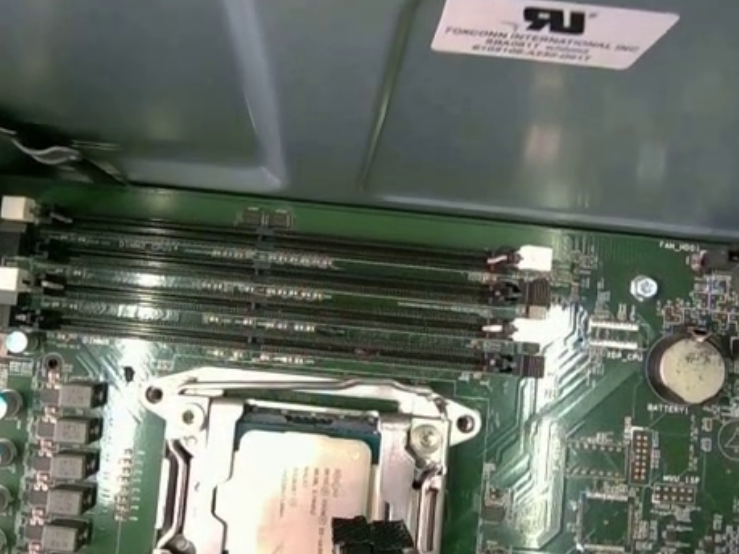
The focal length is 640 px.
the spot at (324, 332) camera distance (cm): 19.3
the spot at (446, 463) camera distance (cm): 19.0
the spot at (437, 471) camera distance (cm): 18.6
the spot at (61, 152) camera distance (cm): 17.1
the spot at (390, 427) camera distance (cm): 18.5
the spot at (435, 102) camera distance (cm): 11.8
